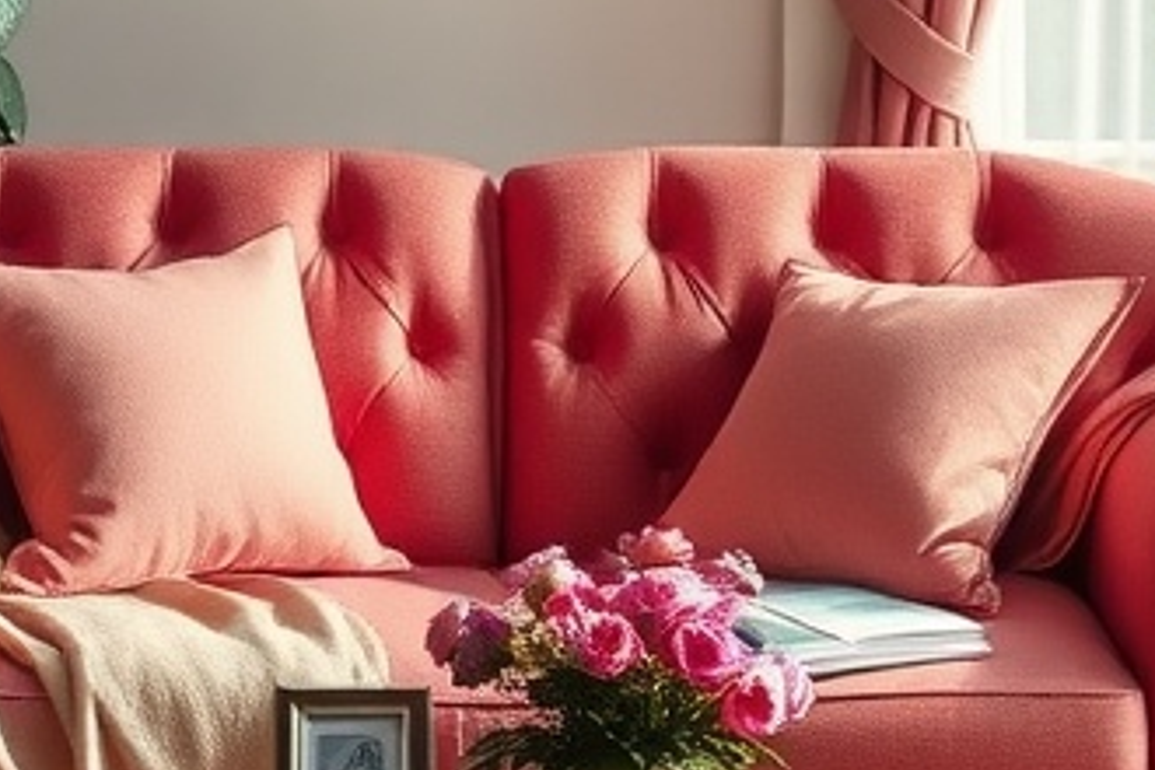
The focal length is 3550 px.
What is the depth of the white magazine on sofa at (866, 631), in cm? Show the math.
Opposite edges: (744, 628), (990, 642)
Physical size ≈ 25.4 cm
Size in pixels = √((990 - 744)² + (642 - 628)²) = 246 px
Distance from the camera = focal length · physical size / size in pixels = 3550 · 25.4 / 246 = 366.5 cm
